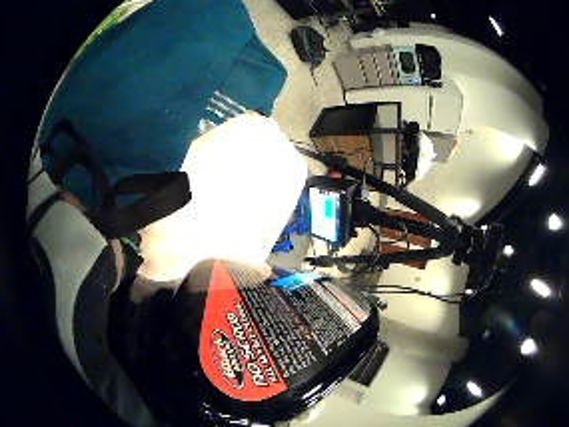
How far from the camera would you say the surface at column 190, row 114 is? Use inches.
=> 3.8 inches.
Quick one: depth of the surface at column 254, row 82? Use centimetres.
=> 11.7 centimetres.
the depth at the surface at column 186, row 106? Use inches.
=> 3.6 inches.
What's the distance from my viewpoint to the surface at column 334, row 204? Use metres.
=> 0.272 metres.
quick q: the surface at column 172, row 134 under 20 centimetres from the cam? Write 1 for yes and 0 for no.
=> 1
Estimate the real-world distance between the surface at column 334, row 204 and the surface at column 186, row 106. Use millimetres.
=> 259 millimetres.
